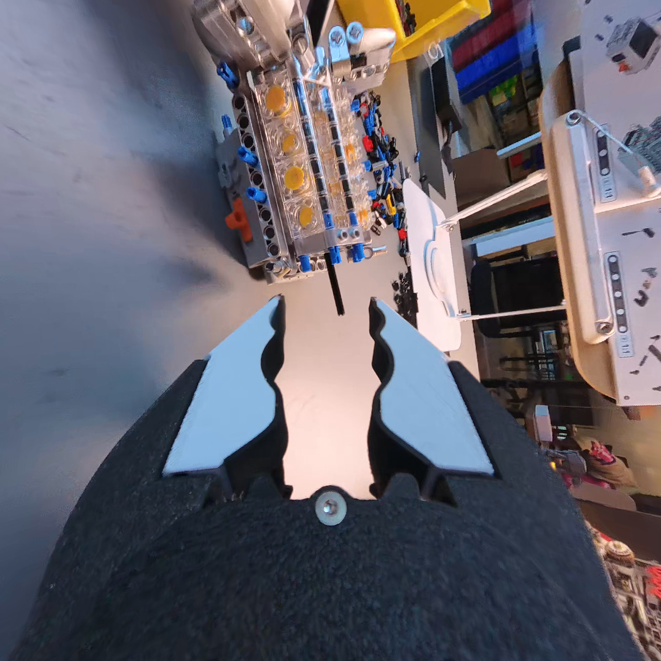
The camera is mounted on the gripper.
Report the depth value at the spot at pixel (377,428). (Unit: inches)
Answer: Looks like 2.9 inches.
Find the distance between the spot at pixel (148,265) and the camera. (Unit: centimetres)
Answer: It's roughly 12.6 centimetres from the lens.
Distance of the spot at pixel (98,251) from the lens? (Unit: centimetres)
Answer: I'd estimate 11.3 centimetres.
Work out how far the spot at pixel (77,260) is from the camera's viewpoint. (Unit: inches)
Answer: Looks like 4.2 inches.
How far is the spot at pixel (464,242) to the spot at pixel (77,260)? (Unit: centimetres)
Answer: roughly 387.2 centimetres
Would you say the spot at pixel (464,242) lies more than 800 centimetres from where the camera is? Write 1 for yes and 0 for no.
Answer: 0
